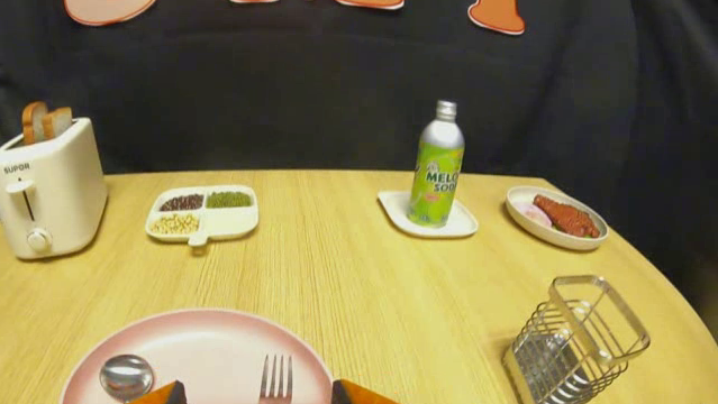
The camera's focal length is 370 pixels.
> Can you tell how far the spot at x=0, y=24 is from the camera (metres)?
0.454 m
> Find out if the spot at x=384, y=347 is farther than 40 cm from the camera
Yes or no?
no
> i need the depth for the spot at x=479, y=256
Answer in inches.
18.2 in
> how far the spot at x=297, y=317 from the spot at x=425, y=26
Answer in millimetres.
691 mm
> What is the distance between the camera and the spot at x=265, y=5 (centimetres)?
61.7 cm
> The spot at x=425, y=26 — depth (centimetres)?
69.0 cm
